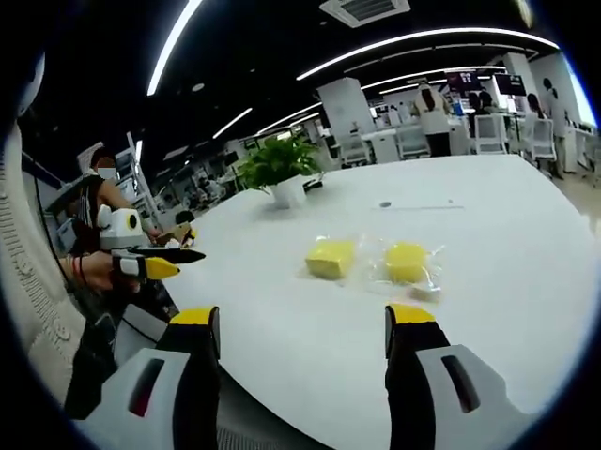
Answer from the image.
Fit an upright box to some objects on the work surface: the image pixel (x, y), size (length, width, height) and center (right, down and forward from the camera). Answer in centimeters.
- yellow sponge: [405, 262], [7.2, 6.8, 4.2], [18.4, 7.4, 30.7] cm

